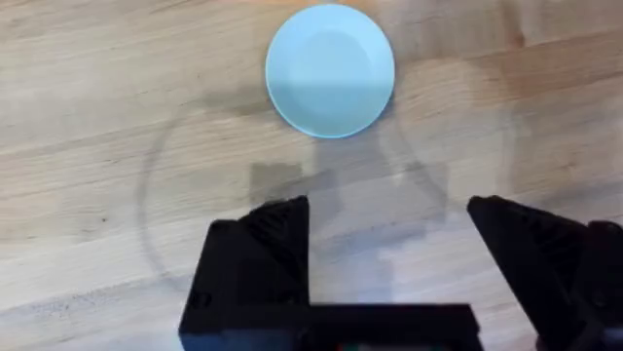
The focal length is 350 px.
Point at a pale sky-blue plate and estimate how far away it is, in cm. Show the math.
Pixel: (331, 70)
Edge pixels: (265, 71), (394, 71)
Size in the image = 394 - 265 = 129 px
Real size ≈ 11.5 cm
Distance from the camera = focal length · real size / size in the image = 350 · 11.5 / 129 = 31.2 cm
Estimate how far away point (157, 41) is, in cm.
30.8
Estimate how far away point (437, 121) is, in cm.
33.3
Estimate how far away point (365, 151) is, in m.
0.333
